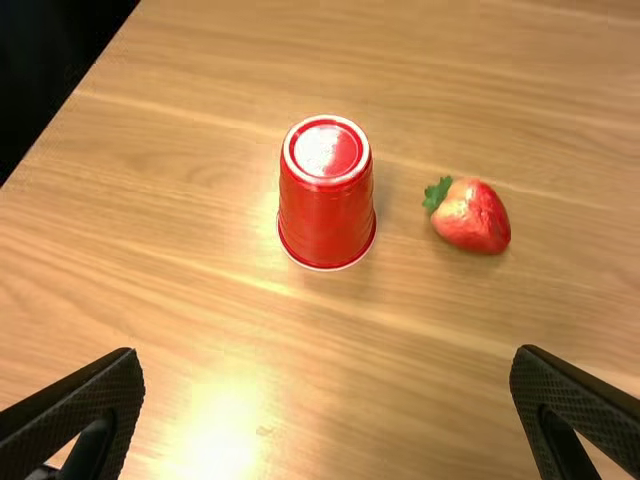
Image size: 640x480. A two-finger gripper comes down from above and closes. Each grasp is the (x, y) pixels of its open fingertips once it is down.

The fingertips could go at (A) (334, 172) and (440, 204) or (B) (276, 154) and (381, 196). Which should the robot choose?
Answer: B

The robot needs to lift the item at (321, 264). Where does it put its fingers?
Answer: [[267, 186], [384, 188]]

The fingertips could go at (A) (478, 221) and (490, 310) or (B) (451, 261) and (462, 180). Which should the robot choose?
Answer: B

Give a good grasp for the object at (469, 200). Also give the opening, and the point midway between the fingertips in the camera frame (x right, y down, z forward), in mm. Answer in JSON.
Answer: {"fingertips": [[417, 192], [514, 223]], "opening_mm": 90, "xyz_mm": [129, -28, 356]}

